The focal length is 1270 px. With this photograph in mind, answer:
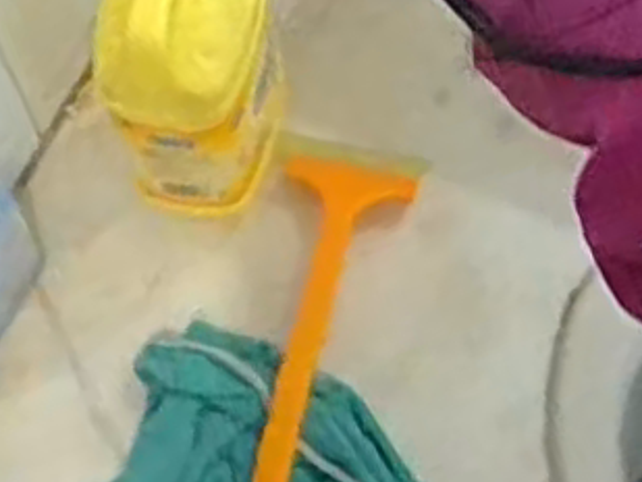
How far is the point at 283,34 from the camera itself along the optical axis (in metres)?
0.874

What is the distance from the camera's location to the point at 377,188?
2.850ft

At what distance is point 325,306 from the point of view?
33.46 inches

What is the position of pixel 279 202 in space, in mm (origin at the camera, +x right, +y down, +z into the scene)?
(-28, -27, 899)

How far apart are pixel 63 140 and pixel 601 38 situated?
2.248 ft

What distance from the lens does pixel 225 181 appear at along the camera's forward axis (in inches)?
32.65

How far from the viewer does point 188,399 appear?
2.701 ft

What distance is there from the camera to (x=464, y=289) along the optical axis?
33.59 inches

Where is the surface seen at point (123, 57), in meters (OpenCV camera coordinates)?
(-0.107, -0.101, 0.705)

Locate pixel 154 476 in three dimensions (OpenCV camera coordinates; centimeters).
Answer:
(-10.4, 14.9, 82.0)

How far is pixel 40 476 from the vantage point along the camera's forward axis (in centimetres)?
83.3

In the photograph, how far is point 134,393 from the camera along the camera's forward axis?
2.818 feet

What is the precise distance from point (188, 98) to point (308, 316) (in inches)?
7.63

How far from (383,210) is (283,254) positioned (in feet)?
0.281

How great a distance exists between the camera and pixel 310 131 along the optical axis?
2.905ft
